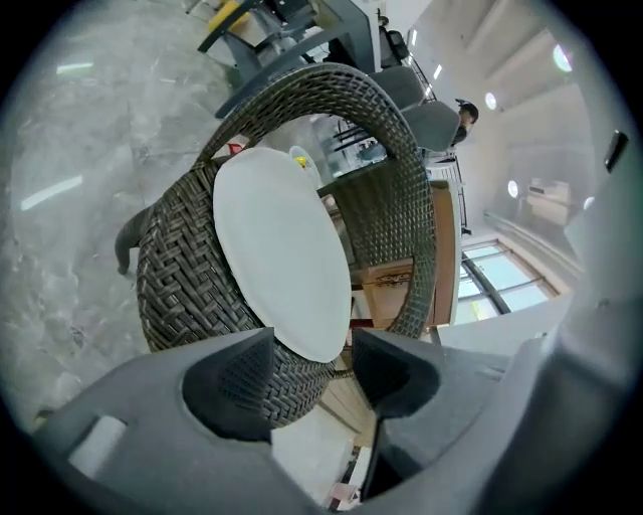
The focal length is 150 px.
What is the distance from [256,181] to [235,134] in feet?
0.193

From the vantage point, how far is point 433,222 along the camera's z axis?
14.84 inches

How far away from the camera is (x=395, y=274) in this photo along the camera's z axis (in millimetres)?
535

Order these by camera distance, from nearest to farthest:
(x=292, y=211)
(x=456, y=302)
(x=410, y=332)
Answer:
(x=292, y=211) < (x=410, y=332) < (x=456, y=302)

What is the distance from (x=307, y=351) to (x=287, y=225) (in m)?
0.182

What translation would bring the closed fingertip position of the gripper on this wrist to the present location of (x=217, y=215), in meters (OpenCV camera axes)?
(-0.099, -0.089, 0.009)

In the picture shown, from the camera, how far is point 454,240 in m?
0.408

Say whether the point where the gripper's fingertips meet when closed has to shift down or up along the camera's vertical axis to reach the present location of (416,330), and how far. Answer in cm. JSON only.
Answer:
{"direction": "down", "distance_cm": 13.6}

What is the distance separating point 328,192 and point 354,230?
0.413 feet

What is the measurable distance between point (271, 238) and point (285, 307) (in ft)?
0.280

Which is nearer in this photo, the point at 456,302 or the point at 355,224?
the point at 355,224

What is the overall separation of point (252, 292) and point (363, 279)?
1.682 ft

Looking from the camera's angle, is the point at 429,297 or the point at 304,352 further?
the point at 429,297

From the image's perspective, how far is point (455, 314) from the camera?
503 millimetres

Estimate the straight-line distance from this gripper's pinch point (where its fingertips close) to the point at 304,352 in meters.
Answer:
0.119

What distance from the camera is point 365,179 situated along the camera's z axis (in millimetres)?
335

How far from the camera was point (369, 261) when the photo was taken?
42.9cm

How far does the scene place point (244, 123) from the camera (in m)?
0.116

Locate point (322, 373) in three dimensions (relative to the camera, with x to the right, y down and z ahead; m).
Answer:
(0.004, 0.193, 0.213)

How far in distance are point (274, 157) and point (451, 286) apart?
2.251 feet

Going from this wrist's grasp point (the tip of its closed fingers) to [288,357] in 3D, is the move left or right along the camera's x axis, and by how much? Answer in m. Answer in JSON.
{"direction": "left", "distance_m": 0.046}

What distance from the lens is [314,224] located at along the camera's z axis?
27.3 cm

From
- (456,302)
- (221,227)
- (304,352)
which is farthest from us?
(456,302)

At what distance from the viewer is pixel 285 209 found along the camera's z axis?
0.684 feet

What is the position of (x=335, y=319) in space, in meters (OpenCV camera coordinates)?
(0.029, 0.121, 0.277)

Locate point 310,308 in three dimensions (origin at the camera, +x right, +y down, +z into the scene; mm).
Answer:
(-13, 79, 223)

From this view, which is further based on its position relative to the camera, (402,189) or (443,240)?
(443,240)
